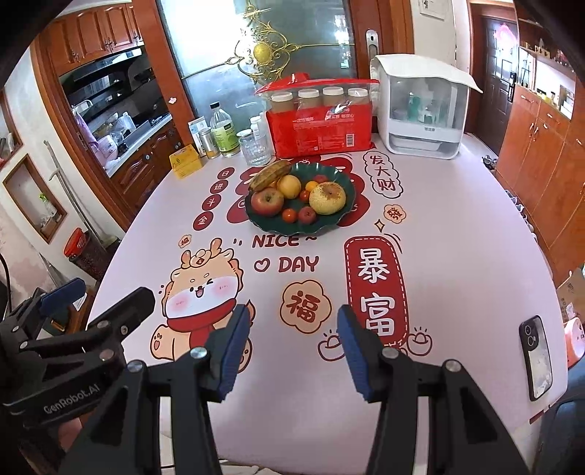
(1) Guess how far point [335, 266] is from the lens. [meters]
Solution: Approximately 0.378 m.
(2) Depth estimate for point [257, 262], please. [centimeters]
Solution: 40.9 cm from the camera.
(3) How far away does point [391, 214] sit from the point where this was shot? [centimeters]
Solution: I'd estimate 42.9 cm.
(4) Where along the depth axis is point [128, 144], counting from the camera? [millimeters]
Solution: 1185 mm.
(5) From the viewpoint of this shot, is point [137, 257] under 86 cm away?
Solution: Yes
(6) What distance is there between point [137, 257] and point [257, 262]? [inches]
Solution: Approximately 13.8 in.
